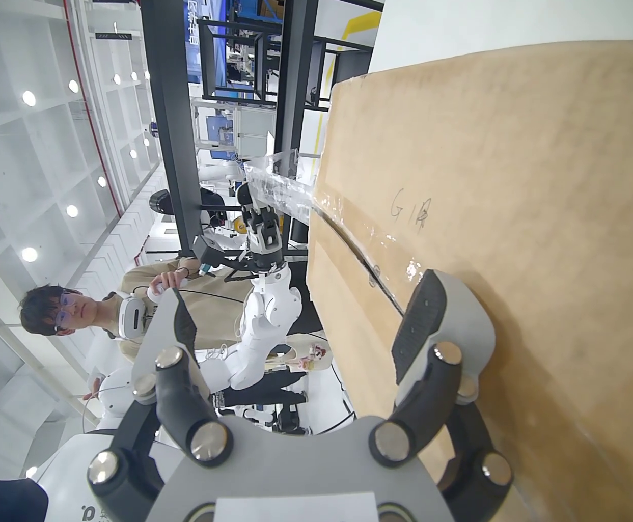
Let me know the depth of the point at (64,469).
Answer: 35.3 centimeters
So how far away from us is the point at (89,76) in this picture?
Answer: 355.8 centimeters
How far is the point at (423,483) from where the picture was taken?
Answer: 5.0 centimeters
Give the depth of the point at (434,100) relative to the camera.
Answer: 11.1 centimeters
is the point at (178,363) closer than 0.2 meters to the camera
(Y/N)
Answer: Y
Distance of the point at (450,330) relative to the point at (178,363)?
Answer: 8.5 centimeters
